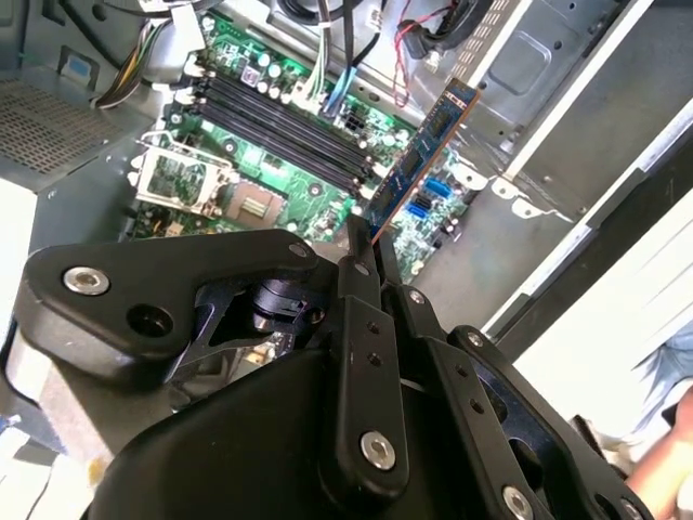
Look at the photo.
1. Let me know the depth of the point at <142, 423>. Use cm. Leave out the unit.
6.4
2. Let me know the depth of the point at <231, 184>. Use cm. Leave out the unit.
35.1
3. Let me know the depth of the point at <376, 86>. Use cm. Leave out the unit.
32.3
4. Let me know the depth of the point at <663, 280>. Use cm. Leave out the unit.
79.1
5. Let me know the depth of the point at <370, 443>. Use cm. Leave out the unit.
6.3
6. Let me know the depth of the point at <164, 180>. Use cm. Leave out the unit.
34.9
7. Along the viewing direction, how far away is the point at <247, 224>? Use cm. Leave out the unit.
37.1
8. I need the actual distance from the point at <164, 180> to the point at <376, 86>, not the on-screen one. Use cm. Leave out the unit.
18.6
